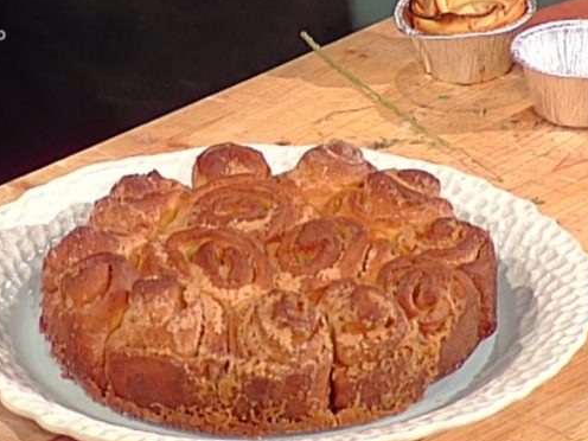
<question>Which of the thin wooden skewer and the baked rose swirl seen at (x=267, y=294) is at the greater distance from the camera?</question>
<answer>the thin wooden skewer</answer>
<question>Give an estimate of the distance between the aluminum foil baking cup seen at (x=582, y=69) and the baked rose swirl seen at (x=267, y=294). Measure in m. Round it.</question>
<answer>0.4 metres</answer>
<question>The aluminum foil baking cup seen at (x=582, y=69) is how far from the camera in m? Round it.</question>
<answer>1.5 metres</answer>
